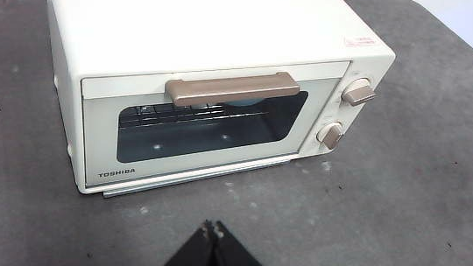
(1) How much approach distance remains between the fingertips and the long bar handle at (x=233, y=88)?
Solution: Close to 10.8 inches.
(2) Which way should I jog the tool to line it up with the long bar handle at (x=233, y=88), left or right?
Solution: Confirmed: right.
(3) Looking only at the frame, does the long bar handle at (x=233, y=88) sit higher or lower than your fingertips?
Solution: The long bar handle at (x=233, y=88) is higher in the frame.
